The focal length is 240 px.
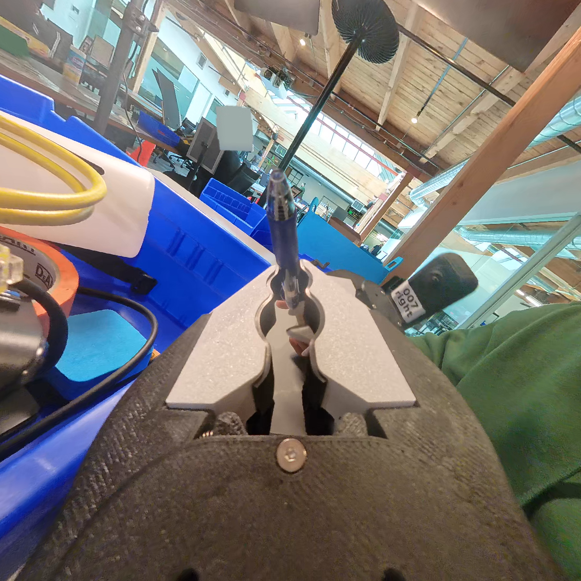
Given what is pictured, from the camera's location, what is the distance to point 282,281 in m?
0.133

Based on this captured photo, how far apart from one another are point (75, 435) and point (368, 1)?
1735mm

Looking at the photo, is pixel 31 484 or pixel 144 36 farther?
pixel 144 36

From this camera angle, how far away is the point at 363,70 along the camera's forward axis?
14.101 ft

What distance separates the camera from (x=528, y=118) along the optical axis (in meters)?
1.349

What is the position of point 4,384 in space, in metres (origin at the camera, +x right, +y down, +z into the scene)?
(-0.054, 0.018, 0.046)

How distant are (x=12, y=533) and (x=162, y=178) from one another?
72.4 centimetres

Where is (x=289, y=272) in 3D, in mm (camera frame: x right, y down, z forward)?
(-1, -9, 128)

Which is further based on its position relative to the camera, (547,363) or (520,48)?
(520,48)

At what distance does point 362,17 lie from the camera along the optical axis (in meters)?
1.173

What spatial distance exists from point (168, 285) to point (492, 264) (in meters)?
4.164

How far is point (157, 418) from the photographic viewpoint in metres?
0.061

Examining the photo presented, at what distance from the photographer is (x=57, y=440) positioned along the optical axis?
87 mm

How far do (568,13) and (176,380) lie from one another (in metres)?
2.587

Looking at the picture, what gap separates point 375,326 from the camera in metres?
0.088

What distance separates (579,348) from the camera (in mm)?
242

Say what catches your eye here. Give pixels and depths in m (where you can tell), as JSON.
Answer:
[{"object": "blue pen", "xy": [284, 235], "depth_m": 0.106}, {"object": "black cable", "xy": [154, 327]}, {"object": "green sleeve", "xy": [503, 377], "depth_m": 0.273}]

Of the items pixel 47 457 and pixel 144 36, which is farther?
pixel 144 36
